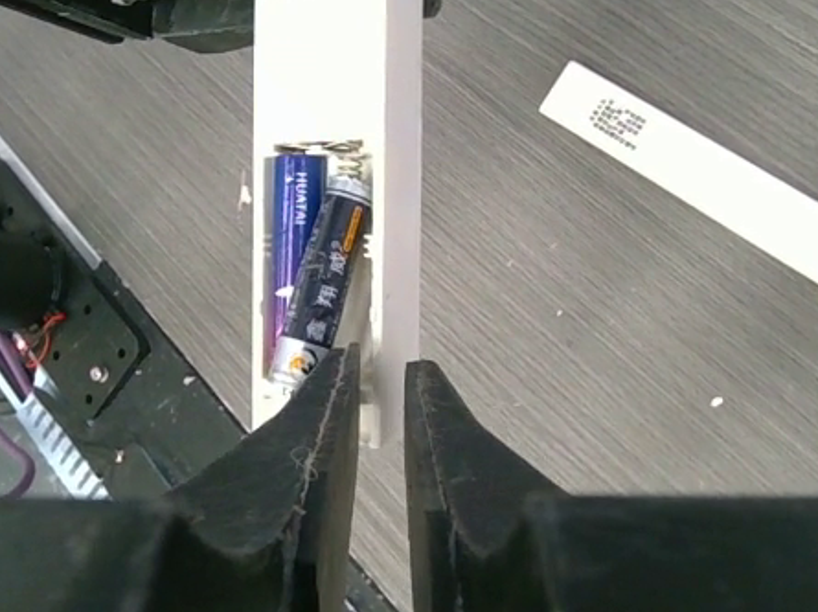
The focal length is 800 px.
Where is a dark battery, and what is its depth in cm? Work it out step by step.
Location: (342, 223)
Edges: (292, 384), (356, 179)
Size in the image = √((356 − 292)² + (384 − 179)²) = 215 px
Actual size ≈ 4.1 cm
Distance = focal length × actual size ÷ size in the image = 800 × 4.1 ÷ 215 = 15.3 cm
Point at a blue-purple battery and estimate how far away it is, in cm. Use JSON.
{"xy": [300, 168], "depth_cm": 15.6}
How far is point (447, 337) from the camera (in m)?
0.408
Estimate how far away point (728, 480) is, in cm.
34.7
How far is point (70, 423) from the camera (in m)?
0.512
